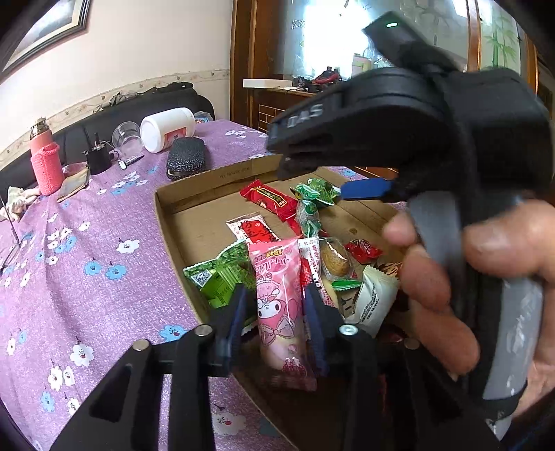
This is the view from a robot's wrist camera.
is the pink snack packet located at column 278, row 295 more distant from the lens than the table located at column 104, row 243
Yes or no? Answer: No.
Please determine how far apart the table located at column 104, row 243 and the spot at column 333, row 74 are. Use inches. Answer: 43.8 in.
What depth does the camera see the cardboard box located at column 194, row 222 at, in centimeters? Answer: 22.3 cm.
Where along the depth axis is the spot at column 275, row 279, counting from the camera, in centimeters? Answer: 11.8 cm.
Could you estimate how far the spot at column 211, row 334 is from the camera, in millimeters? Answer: 74 mm.
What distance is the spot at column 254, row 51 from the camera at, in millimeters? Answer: 993 mm.
